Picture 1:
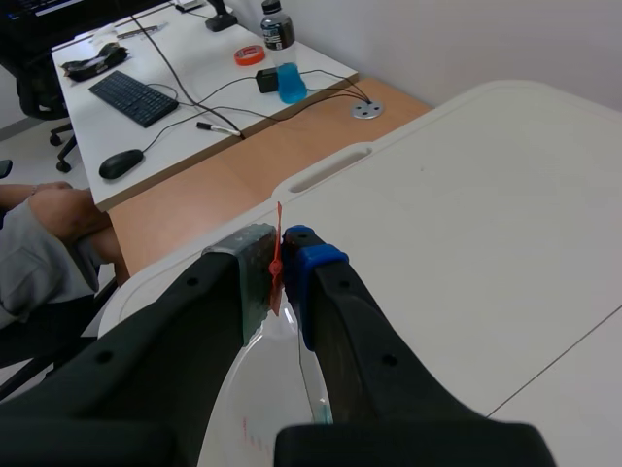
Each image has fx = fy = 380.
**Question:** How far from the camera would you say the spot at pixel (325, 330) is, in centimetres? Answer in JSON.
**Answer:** {"answer_cm": 9.0}

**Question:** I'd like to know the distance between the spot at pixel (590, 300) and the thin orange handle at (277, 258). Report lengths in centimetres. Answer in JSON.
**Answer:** {"answer_cm": 26.8}

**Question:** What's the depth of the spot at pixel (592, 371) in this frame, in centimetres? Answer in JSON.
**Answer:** {"answer_cm": 24.8}

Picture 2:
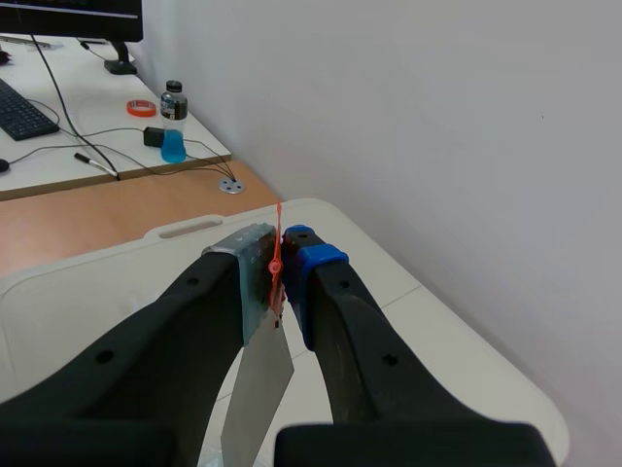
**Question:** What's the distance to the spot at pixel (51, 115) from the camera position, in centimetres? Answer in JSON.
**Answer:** {"answer_cm": 110.8}

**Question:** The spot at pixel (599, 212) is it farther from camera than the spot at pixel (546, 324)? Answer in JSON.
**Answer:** {"answer": false}

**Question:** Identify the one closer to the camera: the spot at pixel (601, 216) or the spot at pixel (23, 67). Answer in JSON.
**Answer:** {"answer": "spot at pixel (601, 216)"}

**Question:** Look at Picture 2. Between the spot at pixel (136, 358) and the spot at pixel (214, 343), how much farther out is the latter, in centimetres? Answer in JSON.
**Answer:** {"answer_cm": 2.8}

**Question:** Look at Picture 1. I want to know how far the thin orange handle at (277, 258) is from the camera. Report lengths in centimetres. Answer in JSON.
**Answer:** {"answer_cm": 12.5}

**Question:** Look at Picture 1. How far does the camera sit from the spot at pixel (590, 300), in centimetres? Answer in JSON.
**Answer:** {"answer_cm": 27.8}

